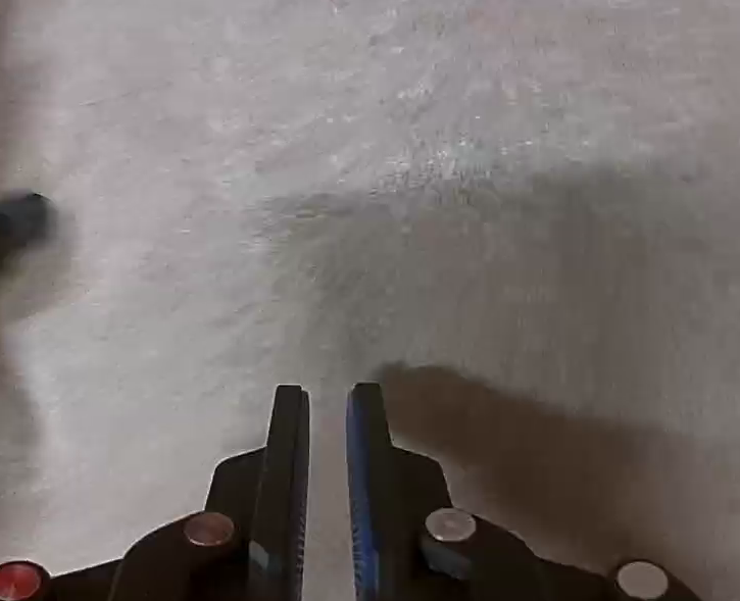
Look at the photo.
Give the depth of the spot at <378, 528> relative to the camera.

around 86 millimeters

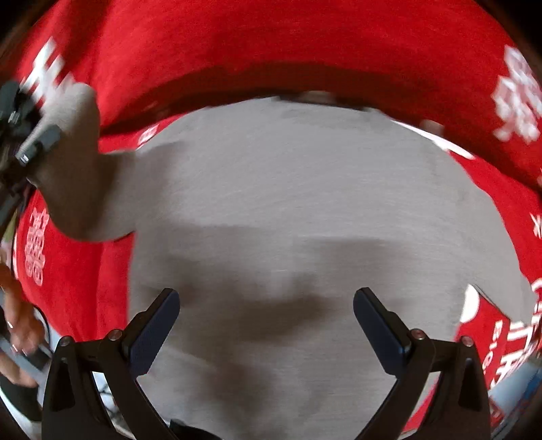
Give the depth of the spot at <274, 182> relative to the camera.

around 223 millimeters

